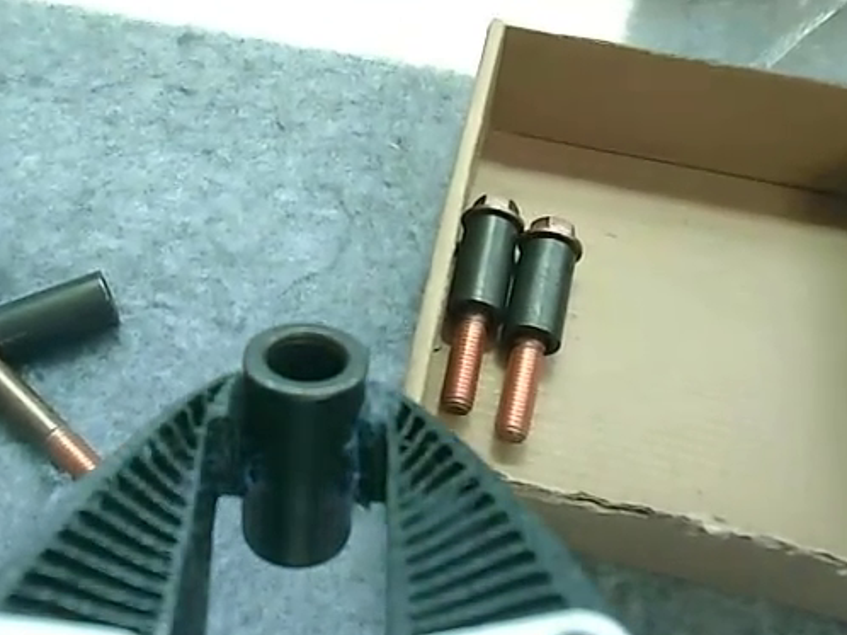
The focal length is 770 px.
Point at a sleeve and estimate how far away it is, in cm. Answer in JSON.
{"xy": [298, 438], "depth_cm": 11.1}
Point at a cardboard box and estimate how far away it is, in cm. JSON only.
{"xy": [662, 116], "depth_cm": 27.2}
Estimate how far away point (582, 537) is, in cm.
19.2
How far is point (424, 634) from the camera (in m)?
0.079
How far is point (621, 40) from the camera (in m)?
0.331
